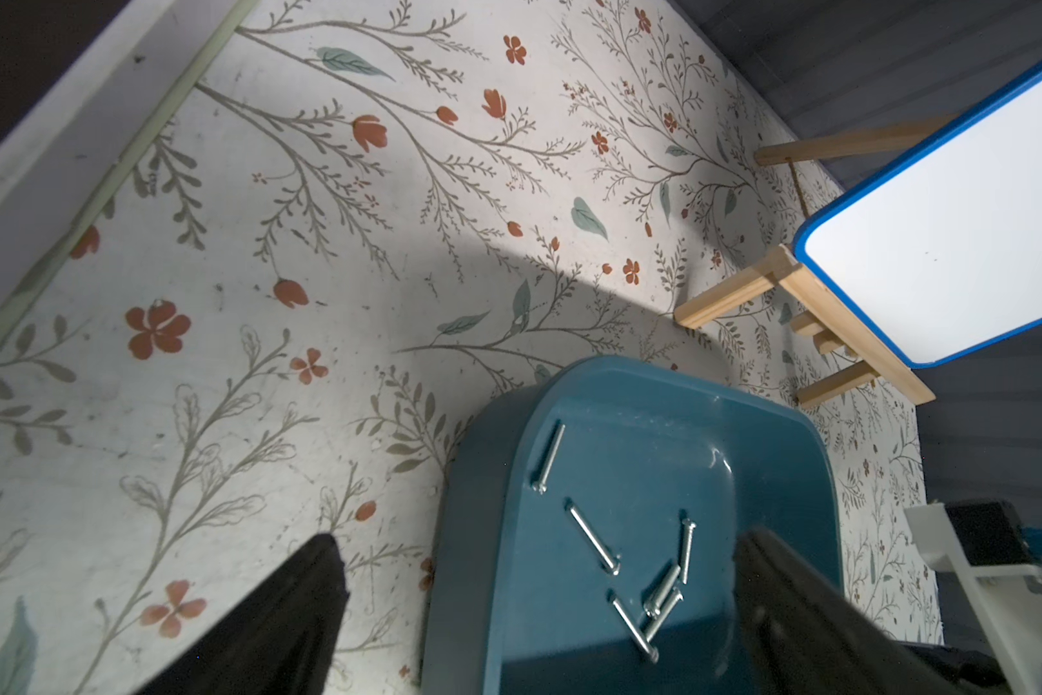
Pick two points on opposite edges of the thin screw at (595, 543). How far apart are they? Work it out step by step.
Physical span ≈ 4.1 cm
Edges: (566, 510), (619, 570)
Apparent span = √((619 − 566)² + (570 − 510)²) = 80 px
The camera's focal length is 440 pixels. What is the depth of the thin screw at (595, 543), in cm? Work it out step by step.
Depth = focal length × physical span ÷ apparent span = 440 × 4.1 ÷ 80 = 22.5 cm
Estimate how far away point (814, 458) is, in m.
0.263
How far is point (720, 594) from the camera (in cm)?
27.1
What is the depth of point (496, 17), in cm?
23.9
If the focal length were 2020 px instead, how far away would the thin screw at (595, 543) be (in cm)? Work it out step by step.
Depth = focal length × physical span ÷ apparent span = 2020 × 4.1 ÷ 80 = 103.5 cm
